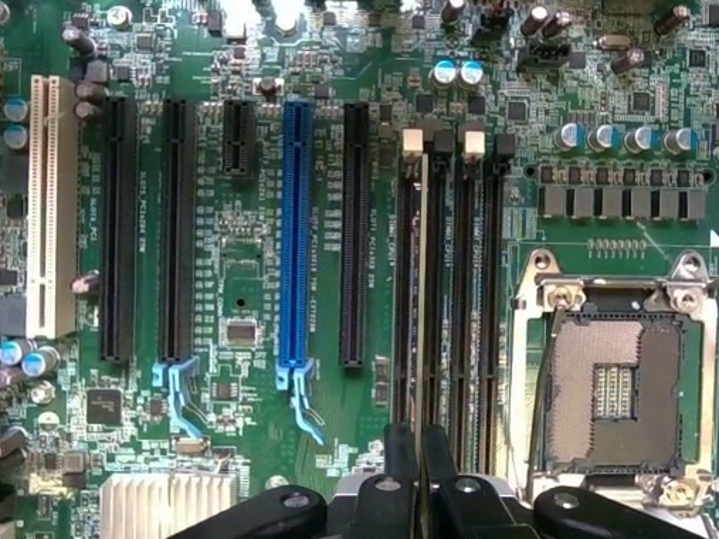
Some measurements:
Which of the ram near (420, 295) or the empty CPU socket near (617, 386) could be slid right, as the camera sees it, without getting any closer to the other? the empty CPU socket
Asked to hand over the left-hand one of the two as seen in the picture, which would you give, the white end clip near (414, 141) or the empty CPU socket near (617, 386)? the white end clip
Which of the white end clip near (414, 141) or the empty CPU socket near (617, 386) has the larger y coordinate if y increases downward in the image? the empty CPU socket
